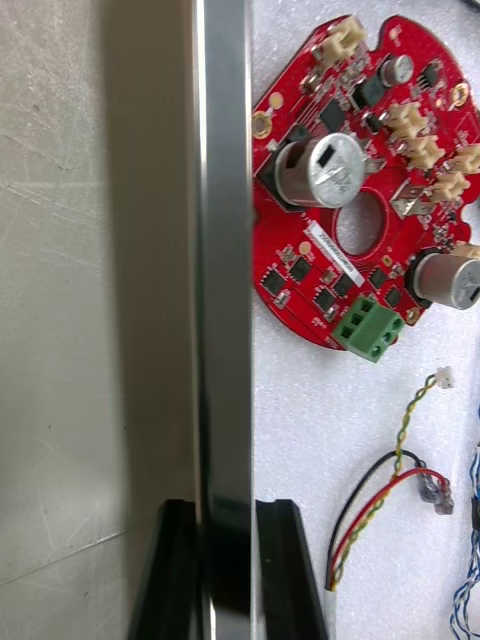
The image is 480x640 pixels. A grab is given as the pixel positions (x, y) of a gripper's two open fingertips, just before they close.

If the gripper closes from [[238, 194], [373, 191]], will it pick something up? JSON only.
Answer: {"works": true}

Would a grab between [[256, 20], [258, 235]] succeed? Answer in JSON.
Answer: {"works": false, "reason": "slips"}

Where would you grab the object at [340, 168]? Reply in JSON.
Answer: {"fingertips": [[294, 99], [324, 249]]}

